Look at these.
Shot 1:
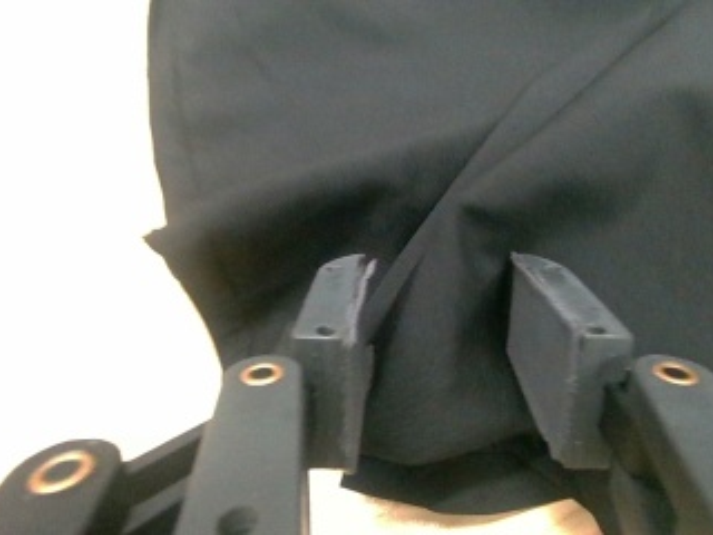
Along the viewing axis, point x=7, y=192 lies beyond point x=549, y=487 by 9 centimetres.
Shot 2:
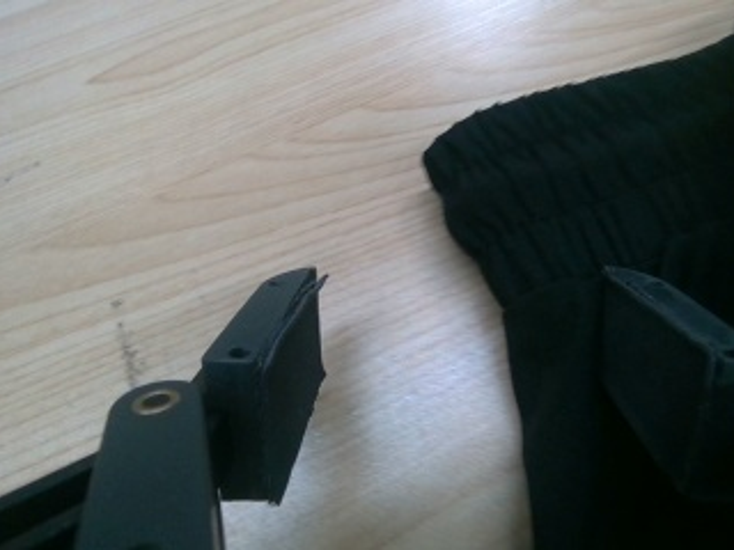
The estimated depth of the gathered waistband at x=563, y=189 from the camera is 11 centimetres.
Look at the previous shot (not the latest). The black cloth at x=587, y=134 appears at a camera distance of 12 centimetres.
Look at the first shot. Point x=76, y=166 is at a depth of 19 centimetres.
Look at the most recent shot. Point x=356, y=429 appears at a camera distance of 11 centimetres.
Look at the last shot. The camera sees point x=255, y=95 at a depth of 15 centimetres.
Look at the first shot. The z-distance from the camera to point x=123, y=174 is 18 centimetres.
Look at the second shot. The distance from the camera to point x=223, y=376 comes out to 7 centimetres.
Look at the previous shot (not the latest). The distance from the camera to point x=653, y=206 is 13 centimetres.
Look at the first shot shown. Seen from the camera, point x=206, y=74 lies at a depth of 20 centimetres.
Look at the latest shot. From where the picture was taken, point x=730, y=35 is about 14 centimetres away.
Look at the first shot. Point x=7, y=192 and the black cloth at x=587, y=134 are 20 centimetres apart.
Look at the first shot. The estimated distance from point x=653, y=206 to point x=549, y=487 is 8 centimetres.
